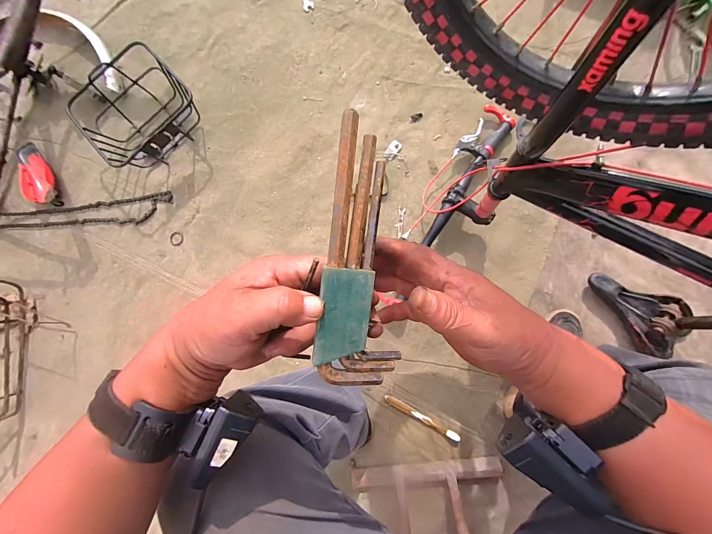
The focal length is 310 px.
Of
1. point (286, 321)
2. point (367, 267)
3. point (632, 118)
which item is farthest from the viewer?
point (632, 118)

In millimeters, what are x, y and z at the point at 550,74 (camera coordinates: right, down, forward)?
(218, -216, 345)

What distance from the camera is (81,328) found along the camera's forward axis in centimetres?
79.5

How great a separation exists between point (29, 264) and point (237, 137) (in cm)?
64.2

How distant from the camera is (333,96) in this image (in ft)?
2.716

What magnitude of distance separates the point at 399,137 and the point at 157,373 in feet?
2.487

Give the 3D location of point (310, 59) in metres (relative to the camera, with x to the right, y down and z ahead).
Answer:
(-0.125, -0.567, 0.841)

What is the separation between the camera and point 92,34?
0.820 meters

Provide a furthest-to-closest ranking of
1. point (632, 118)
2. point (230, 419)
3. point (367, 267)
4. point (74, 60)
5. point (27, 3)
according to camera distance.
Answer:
point (74, 60) > point (27, 3) > point (632, 118) > point (230, 419) > point (367, 267)

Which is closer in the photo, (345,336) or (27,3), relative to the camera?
(345,336)

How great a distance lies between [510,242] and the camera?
750mm

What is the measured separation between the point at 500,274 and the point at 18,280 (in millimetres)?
1220

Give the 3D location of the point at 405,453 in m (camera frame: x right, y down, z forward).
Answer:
(0.113, 0.425, 0.700)

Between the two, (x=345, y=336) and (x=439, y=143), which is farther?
(x=439, y=143)

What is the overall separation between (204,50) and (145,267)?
61.9cm

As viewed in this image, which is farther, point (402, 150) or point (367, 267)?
point (402, 150)

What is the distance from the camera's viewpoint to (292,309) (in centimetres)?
18.5

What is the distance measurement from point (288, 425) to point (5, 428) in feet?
3.108

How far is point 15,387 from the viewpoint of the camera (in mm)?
779

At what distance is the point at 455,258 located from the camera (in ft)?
2.471

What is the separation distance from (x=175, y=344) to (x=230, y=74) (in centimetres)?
89.0

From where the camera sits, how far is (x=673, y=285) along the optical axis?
0.699 metres

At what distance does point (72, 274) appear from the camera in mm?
816
